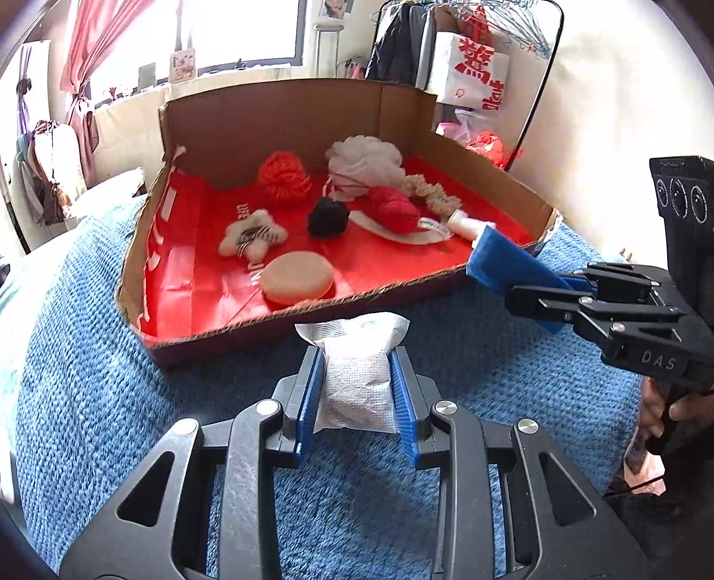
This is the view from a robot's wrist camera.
Question: From the camera's viewpoint, is the spot at pixel <509, 123> closer in than the spot at pixel <397, 424>?
Answer: no

Question: From the camera's viewpoint, is the spot at pixel <306, 146> closer in than the spot at pixel <512, 418>?
Answer: no

Question: From the camera's viewpoint, is the spot at pixel <292, 447> closer in than the spot at pixel <331, 259>?
Answer: yes

Question: Can you measure the spot at pixel <292, 447> to the spot at pixel <331, 259> in cm?
Answer: 17.8 centimeters

